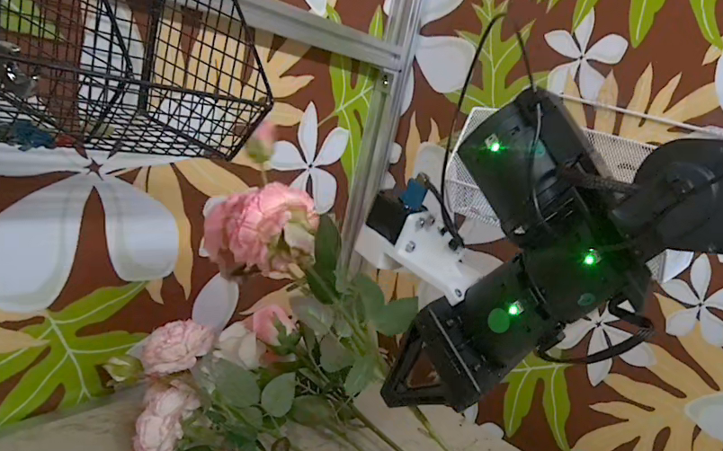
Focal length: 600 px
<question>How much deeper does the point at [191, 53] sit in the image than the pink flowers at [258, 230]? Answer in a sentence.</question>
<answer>I'd say 17 cm.</answer>
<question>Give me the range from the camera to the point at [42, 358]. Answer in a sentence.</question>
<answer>I'd estimate 65 cm.</answer>
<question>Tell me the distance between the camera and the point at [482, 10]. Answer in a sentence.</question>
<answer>Its depth is about 81 cm.</answer>
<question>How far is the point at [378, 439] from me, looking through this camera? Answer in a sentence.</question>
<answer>It's about 69 cm away.</answer>
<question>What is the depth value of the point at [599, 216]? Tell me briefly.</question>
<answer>Roughly 34 cm from the viewpoint.</answer>
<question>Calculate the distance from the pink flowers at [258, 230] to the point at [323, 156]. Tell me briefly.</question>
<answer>Approximately 37 cm.</answer>
